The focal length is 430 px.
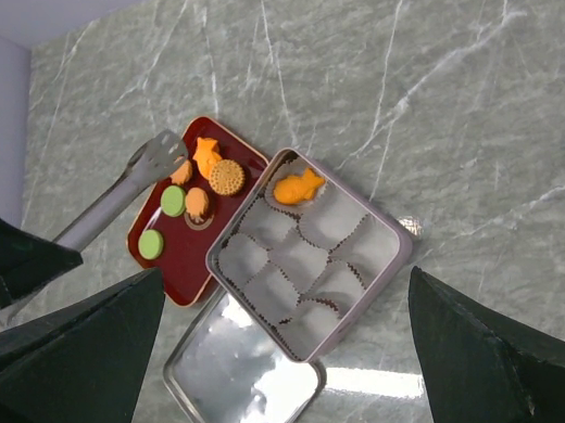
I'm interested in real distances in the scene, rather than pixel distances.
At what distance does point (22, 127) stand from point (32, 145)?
0.061 meters

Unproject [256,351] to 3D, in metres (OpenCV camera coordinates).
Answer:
(-0.033, 0.180, 0.540)

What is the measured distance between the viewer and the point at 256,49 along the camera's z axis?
60.2cm

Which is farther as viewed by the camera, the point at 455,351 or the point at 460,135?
the point at 460,135

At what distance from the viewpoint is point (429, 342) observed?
120mm

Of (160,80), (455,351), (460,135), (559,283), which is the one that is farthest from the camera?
(160,80)

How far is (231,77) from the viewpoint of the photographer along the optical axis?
61.7 centimetres

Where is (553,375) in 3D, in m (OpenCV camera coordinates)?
(0.040, 0.024, 0.061)

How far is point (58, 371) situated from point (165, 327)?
0.567 m

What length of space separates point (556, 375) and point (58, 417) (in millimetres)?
91

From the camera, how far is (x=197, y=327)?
0.592m

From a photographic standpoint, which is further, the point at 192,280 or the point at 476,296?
the point at 192,280

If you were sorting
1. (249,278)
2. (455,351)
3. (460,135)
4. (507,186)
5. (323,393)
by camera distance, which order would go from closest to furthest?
1. (455,351)
2. (507,186)
3. (460,135)
4. (323,393)
5. (249,278)

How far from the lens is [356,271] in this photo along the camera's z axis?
17.91 inches

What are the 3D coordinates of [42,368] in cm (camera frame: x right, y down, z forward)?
(-4.6, 3.0, 8.1)

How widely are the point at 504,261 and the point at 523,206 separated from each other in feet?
0.190

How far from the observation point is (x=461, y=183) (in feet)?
1.461

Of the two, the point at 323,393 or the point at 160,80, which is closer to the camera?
the point at 323,393

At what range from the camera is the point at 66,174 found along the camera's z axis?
0.780 meters

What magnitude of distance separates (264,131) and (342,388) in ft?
1.111

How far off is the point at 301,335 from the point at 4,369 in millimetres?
436

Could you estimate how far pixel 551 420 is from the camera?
6.1 centimetres

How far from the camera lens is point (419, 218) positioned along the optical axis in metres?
0.462
